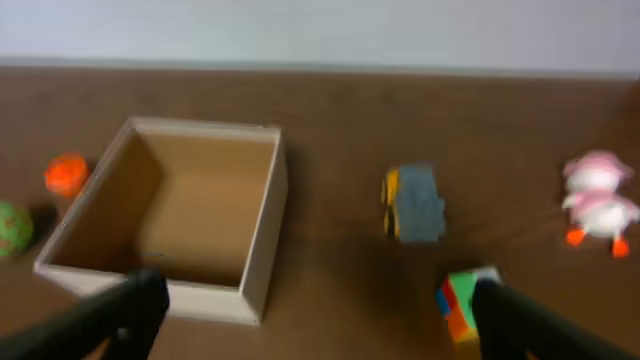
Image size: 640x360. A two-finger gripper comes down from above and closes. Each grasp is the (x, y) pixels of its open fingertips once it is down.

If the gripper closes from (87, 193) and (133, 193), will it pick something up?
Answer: Yes

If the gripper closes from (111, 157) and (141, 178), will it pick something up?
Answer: Yes

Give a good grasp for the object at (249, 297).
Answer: [[239, 225], [288, 244]]

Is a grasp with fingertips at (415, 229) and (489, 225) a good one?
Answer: No

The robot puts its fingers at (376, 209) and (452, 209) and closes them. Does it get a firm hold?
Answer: Yes

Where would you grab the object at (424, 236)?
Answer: [[374, 211], [446, 195]]

